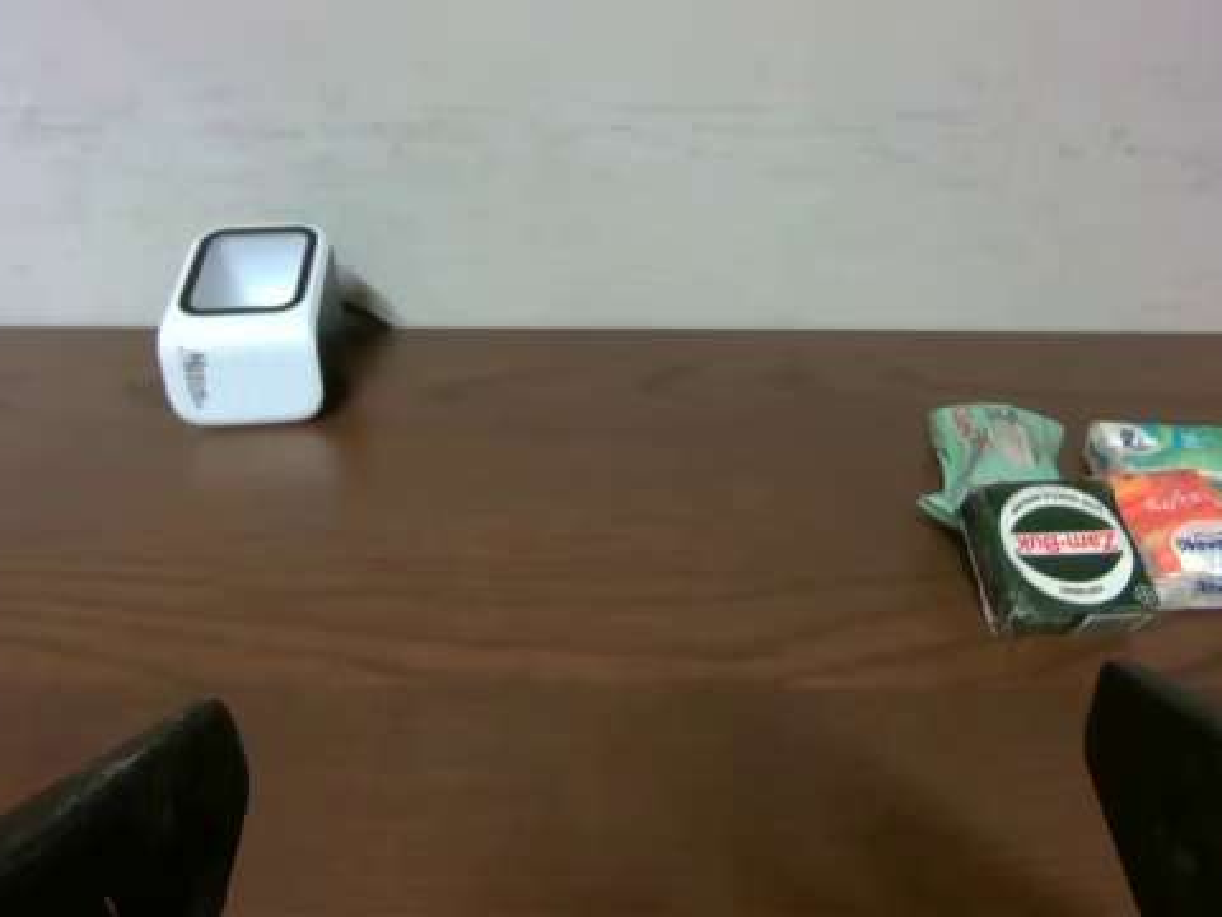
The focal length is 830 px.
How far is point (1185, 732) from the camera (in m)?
0.074
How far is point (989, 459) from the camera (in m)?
0.404
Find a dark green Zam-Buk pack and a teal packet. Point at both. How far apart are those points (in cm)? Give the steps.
Dark green Zam-Buk pack: at (1062, 576), depth ≈ 33.5 cm
Teal packet: at (999, 441), depth ≈ 41.7 cm
Offset in the image plane ≈ 5.7 cm
Depth offset = 41.7 − 33.5 = 8.2 cm
Straight-line distance = √(offset in the image plane² + depth offset²) = √(5.7² + 8.2²) = 10.0 cm
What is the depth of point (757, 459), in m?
0.462
